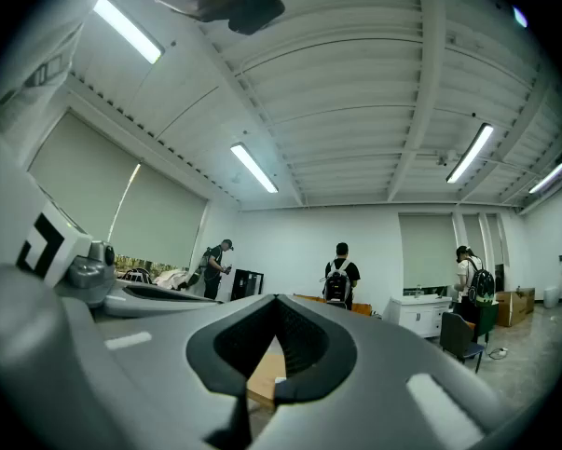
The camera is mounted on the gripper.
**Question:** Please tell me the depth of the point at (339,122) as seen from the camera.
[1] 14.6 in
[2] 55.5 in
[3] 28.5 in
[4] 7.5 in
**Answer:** 2

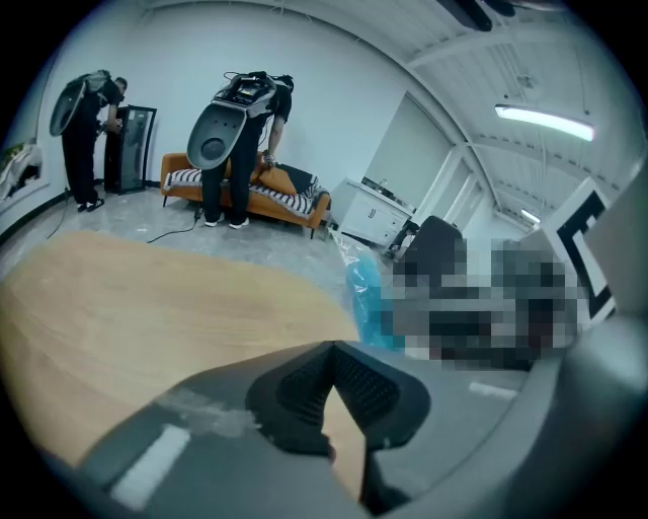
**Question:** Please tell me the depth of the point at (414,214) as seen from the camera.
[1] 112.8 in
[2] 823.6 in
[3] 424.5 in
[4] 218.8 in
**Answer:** 1

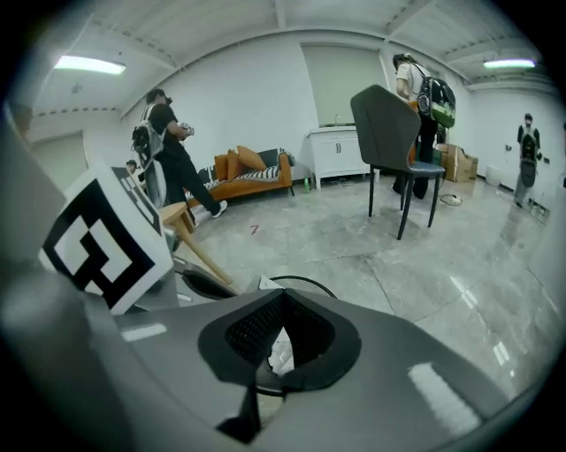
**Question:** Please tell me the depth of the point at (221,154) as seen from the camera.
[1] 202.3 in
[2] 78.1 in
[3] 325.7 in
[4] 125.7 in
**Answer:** 2

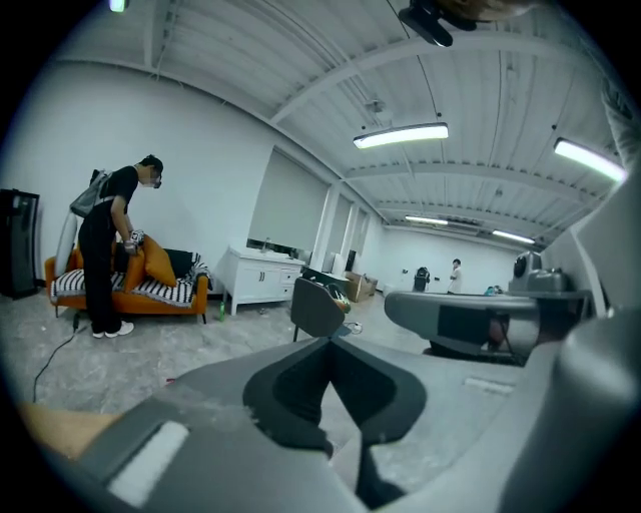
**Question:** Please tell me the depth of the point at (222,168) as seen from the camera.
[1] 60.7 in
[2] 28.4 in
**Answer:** 1

